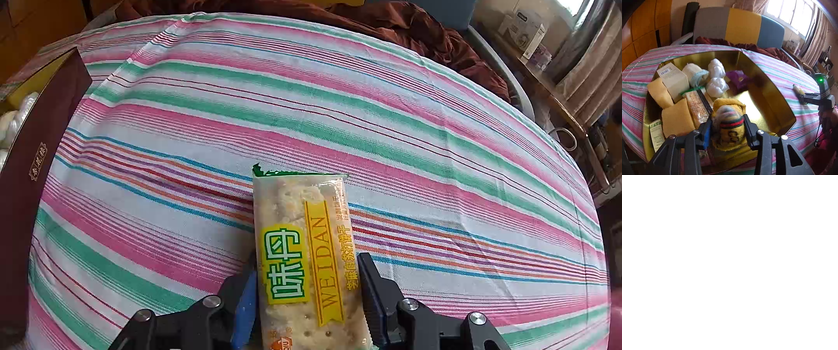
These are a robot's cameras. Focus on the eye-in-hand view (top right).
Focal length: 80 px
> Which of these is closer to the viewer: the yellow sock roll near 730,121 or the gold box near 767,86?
yellow sock roll
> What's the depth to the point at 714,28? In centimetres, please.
68.6
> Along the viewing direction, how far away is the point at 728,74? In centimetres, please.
21.7
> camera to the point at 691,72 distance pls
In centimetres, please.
17.7
